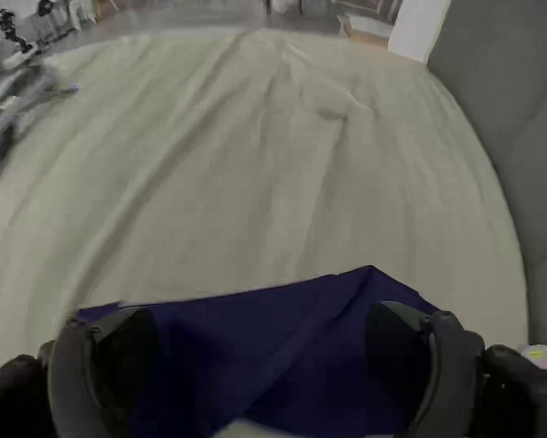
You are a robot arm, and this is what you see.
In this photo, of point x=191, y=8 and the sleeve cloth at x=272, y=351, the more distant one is point x=191, y=8.
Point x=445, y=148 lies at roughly 24.4 centimeters from the camera.
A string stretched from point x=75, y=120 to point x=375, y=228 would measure 38.7 centimeters.
